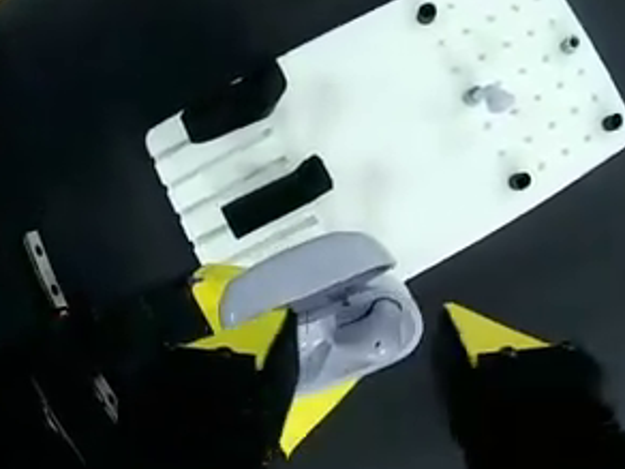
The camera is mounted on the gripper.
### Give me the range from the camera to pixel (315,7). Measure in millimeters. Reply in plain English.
From the viewpoint of this photo, pixel (315,7) is 269 millimeters away.

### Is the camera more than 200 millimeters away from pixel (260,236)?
Yes

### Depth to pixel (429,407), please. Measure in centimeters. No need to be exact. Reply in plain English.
In camera coordinates, pixel (429,407) has a depth of 29 centimeters.

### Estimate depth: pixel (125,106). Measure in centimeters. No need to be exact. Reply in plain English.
In camera coordinates, pixel (125,106) has a depth of 29 centimeters.

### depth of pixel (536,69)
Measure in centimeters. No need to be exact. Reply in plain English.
The camera is separated from pixel (536,69) by 25 centimeters.

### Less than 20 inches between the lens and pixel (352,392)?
Yes

